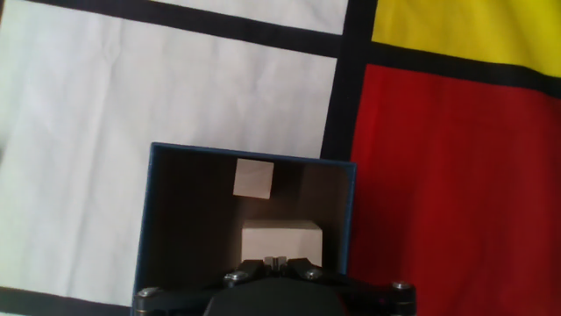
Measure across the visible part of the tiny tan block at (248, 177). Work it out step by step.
True span ≈ 3.0 cm
Edges: (235, 176), (271, 180)
Apparent span = √((271 − 235)² + (180 − 176)²) = 36 px
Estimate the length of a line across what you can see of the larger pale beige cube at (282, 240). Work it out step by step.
True span ≈ 5.8 cm
Edges: (242, 238), (322, 243)
Apparent span = √((322 − 242)² + (243 − 238)²) = 80 px
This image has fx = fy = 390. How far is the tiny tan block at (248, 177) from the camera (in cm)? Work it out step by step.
Depth = focal length × true span / apparent span = 390 × 3.0 / 36 = 32.5 cm
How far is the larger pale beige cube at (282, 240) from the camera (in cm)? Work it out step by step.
Depth = focal length × true span / apparent span = 390 × 5.8 / 80 = 28.3 cm
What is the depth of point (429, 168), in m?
0.358
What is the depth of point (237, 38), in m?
0.354
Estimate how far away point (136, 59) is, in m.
0.349
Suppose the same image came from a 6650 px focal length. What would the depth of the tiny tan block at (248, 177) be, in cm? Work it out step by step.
Depth = focal length × true span / apparent span = 6650 × 3.0 / 36 = 554.2 cm
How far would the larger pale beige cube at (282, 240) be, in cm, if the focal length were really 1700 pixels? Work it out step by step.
Depth = focal length × true span / apparent span = 1700 × 5.8 / 80 = 123.2 cm
